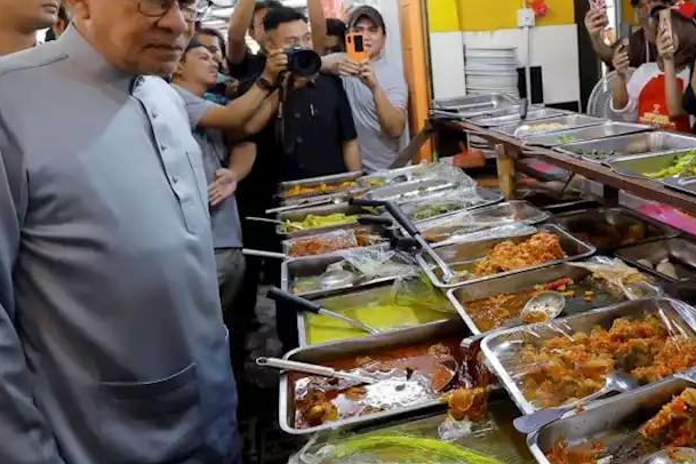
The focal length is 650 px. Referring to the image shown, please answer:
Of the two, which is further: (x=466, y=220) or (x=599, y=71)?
(x=599, y=71)

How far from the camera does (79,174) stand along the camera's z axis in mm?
1748

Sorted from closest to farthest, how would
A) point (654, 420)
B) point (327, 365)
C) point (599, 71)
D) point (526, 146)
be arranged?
point (654, 420), point (327, 365), point (526, 146), point (599, 71)

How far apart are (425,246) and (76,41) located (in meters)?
1.59

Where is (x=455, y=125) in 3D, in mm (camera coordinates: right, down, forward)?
(705, -692, 4073)

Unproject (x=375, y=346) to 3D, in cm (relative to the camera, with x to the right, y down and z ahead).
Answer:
(11, 39, 230)

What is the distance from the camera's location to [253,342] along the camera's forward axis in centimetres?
507

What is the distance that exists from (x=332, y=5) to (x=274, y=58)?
4739 mm

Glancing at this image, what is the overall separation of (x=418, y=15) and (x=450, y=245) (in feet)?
10.9

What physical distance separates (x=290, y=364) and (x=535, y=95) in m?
4.02

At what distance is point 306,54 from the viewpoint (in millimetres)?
3534

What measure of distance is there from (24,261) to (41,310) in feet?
0.42

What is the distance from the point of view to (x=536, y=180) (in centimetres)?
390

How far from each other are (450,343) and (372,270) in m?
0.73

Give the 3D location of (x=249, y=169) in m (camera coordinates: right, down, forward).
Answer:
(-0.58, -0.40, 4.25)

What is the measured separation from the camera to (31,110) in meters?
1.74

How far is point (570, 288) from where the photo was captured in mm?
2411

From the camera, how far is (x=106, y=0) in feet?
5.80

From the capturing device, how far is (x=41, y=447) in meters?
1.72

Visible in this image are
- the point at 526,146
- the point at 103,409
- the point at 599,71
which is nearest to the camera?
the point at 103,409

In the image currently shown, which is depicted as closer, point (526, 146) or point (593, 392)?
point (593, 392)

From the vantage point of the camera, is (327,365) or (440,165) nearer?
(327,365)

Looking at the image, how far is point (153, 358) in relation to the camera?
1.86 metres
